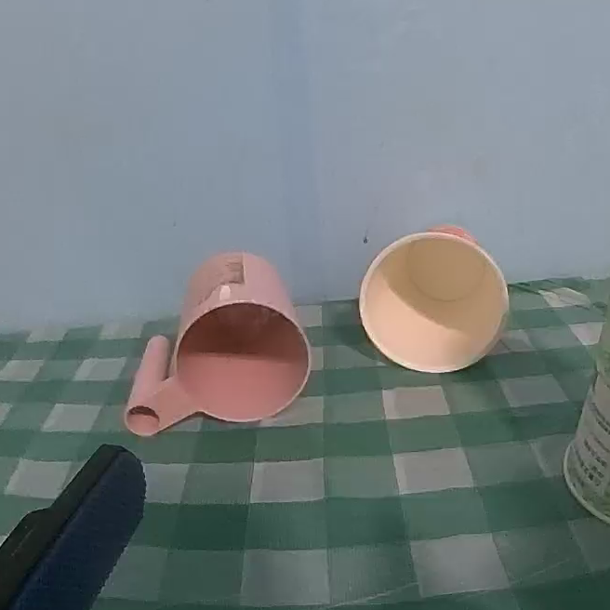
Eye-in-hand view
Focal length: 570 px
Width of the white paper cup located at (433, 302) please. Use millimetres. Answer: Something like 90 millimetres.
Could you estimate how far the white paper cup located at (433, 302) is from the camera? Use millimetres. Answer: The white paper cup located at (433, 302) sits about 383 millimetres away.
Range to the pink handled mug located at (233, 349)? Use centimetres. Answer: The pink handled mug located at (233, 349) sits about 36.5 centimetres away.
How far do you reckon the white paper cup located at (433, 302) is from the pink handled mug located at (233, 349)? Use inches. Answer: Close to 5.4 inches.
